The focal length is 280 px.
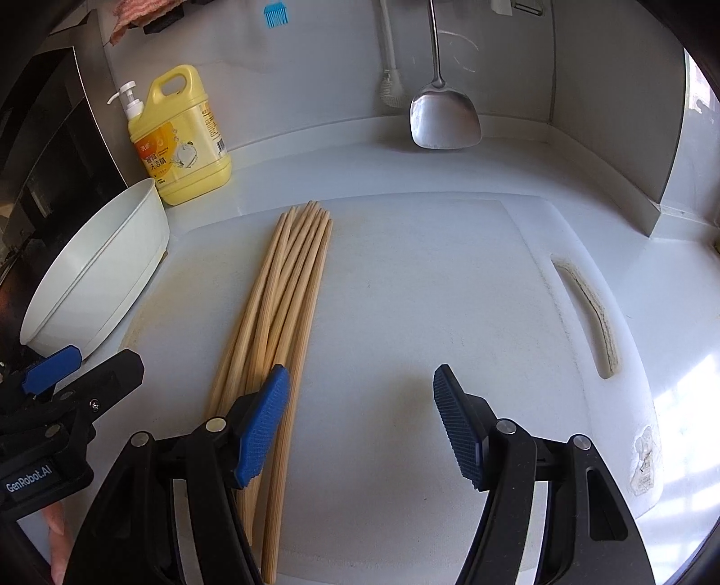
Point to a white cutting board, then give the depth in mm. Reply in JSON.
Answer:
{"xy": [428, 293], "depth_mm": 159}

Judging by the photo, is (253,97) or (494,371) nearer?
(494,371)

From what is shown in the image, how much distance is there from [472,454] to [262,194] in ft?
1.10

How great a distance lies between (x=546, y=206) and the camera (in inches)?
7.97

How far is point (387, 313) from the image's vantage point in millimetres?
154

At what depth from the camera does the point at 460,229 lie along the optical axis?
191 millimetres

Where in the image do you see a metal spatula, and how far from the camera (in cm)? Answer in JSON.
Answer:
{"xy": [443, 117], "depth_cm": 27.9}

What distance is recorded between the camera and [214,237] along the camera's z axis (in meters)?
0.24

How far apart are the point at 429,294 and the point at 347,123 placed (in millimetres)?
338

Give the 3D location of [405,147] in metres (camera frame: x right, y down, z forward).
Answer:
(0.060, -0.220, 0.335)

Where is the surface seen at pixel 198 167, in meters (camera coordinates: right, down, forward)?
(-0.243, -0.208, 0.320)

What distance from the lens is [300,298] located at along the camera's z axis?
0.532 feet

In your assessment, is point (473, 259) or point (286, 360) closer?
point (286, 360)

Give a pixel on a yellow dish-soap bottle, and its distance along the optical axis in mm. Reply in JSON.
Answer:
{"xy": [180, 140], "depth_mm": 278}

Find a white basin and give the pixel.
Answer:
[95, 266]

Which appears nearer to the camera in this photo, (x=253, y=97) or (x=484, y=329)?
(x=484, y=329)

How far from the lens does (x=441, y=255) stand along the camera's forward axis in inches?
6.96

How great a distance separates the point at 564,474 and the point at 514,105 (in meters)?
0.49

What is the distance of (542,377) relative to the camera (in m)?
0.12

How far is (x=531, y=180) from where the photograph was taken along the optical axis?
25.2cm

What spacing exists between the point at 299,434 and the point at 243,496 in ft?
0.14
